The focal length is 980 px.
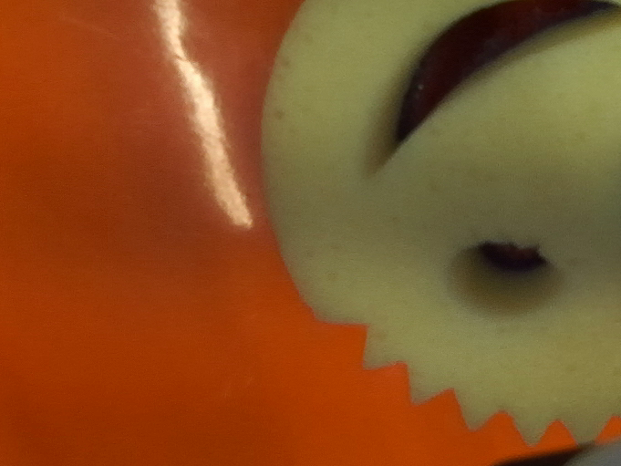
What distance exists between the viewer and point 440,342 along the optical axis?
17.9 centimetres

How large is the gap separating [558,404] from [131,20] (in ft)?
0.417

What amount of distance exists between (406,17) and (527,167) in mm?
31

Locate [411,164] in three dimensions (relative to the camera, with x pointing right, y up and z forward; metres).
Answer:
(0.017, 0.012, 0.163)

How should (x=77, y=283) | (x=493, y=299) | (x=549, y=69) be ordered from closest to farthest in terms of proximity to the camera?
(x=549, y=69), (x=493, y=299), (x=77, y=283)

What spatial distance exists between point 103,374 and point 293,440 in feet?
0.179

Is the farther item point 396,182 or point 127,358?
point 127,358

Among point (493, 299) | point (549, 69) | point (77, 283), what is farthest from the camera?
point (77, 283)

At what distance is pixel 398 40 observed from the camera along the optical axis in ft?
0.504

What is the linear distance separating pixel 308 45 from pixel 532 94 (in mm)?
38

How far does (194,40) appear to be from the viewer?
22.3cm

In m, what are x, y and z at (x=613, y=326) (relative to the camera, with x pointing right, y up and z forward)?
(0.053, -0.016, 0.165)

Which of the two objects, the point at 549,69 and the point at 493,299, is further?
the point at 493,299

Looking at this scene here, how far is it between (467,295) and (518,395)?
0.023m

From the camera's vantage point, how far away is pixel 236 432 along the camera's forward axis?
10.71 inches

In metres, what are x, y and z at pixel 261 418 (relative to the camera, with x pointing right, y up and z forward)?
(-0.013, -0.051, 0.269)

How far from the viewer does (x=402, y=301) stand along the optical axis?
6.97 inches

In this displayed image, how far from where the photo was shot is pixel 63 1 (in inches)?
8.85

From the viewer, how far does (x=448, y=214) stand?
6.50 inches

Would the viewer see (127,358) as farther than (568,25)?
Yes

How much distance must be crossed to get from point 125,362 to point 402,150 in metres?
0.133

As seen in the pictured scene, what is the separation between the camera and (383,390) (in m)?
0.257

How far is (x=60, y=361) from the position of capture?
0.271 m
